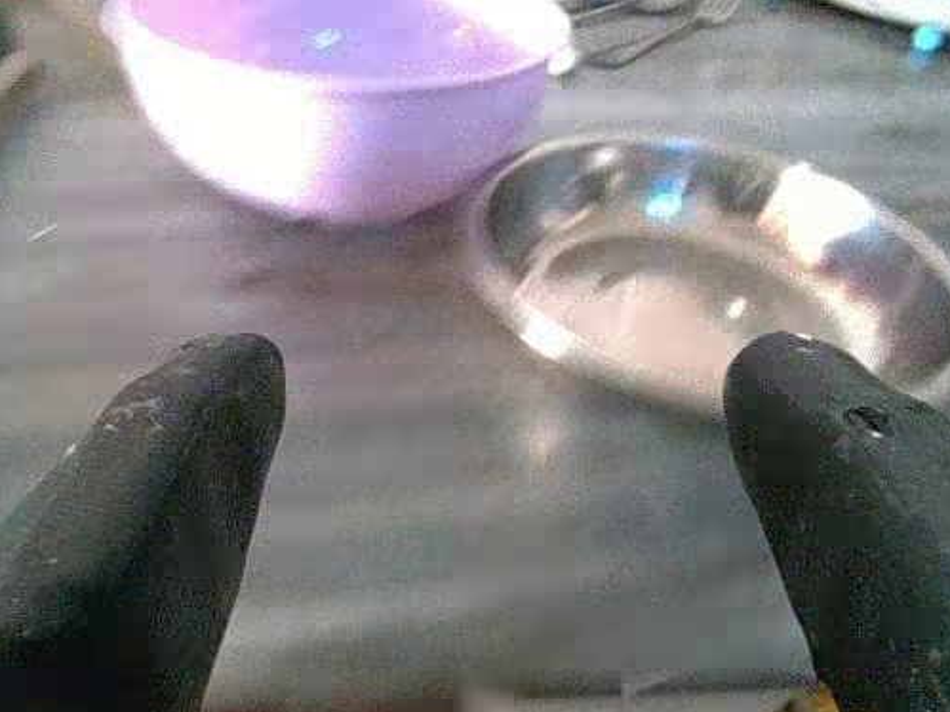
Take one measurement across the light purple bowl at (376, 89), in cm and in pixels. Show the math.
Physical span: about 12.3 cm
Edge pixels: (134, 89), (545, 89)
Span in pixels = 545 - 134 = 411 px
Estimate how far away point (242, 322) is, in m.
0.22
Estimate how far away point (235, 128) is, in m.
0.21
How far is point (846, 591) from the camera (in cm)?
7.1
